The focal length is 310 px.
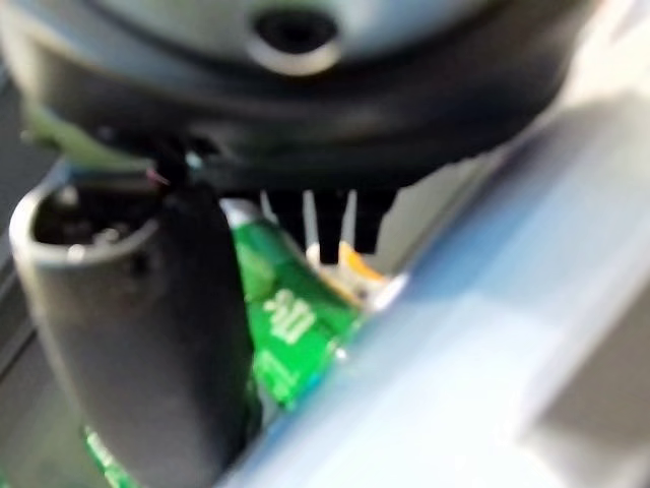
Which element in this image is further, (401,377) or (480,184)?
(480,184)

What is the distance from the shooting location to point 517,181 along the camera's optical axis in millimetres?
58

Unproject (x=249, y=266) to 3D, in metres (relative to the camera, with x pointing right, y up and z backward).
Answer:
(-0.028, -0.005, -0.116)

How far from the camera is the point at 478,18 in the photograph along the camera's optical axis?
0.039 meters

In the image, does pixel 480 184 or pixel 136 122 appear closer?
pixel 136 122

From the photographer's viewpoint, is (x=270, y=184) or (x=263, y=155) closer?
(x=263, y=155)

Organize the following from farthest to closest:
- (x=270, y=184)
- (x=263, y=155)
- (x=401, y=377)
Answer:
(x=270, y=184) > (x=263, y=155) > (x=401, y=377)

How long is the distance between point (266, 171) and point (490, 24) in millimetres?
49

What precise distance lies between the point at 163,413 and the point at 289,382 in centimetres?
4.0

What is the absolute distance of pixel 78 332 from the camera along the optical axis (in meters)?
0.053

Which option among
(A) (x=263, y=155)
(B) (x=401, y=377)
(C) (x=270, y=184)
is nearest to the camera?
(B) (x=401, y=377)

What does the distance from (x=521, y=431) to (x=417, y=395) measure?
12 mm

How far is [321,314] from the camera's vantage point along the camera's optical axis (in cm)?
10.4

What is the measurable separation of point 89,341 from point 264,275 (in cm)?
6.3

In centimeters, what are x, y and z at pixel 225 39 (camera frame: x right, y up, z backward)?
(-1.4, 3.0, -4.3)

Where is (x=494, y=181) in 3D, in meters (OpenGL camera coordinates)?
(0.039, 0.017, -0.071)

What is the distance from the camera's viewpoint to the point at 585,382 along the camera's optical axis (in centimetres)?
2.1

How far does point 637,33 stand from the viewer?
77 mm

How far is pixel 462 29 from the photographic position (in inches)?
1.54

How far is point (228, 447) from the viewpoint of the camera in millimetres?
78

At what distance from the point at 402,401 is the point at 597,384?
1.9cm

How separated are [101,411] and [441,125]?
3.40 inches

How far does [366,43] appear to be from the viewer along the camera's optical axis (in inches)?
1.61
